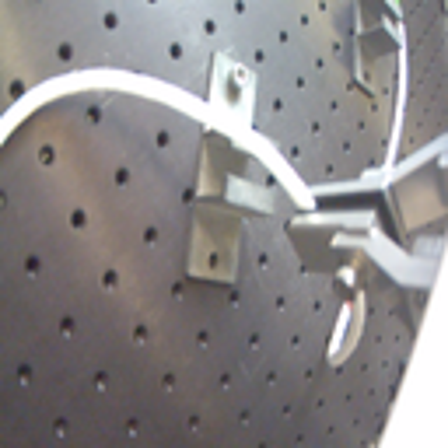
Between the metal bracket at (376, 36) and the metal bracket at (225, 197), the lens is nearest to the metal bracket at (225, 197).
